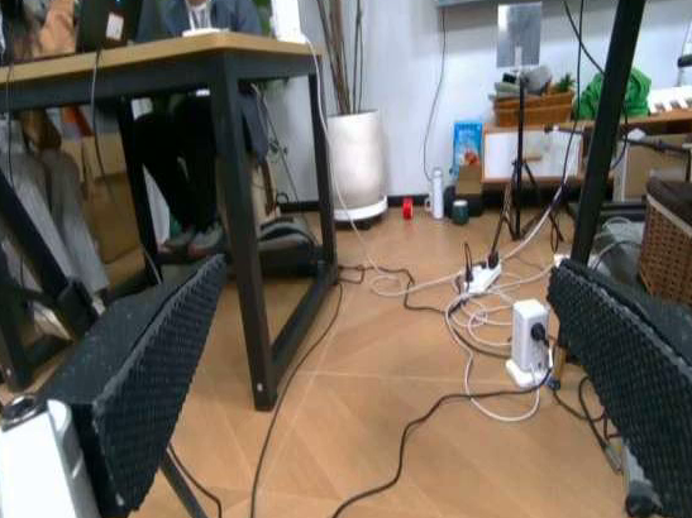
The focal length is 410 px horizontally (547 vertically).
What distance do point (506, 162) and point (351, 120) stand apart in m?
0.856

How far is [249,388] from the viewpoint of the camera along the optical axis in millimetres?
1232

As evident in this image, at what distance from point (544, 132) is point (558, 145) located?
0.348 feet

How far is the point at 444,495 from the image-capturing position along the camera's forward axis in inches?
32.95

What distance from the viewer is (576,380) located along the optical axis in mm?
1072

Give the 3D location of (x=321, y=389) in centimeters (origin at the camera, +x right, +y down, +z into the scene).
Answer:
(-6.8, 28.5, 118.3)

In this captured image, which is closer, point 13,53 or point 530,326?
point 530,326

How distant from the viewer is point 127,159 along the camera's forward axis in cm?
187.3

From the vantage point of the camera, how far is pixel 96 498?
0.079 m

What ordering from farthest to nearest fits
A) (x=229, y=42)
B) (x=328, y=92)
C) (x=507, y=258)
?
1. (x=328, y=92)
2. (x=507, y=258)
3. (x=229, y=42)

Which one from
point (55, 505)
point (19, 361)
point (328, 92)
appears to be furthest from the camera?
point (328, 92)

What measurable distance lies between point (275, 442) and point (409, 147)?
1911 mm

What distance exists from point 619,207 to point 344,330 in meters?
1.271

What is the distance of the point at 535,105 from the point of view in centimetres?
209.3

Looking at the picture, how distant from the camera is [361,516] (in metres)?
0.824

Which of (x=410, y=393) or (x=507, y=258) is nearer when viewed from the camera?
(x=410, y=393)

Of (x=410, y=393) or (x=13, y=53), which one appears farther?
(x=13, y=53)

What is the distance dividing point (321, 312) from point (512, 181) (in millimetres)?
1109

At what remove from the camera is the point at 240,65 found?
3.313ft

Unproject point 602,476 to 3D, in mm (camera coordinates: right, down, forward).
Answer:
(536, 341, 828)

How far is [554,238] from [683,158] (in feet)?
1.926

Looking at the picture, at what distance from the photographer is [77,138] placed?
2407 millimetres

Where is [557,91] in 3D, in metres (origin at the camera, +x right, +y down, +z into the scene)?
(1.110, -0.660, 2.115)
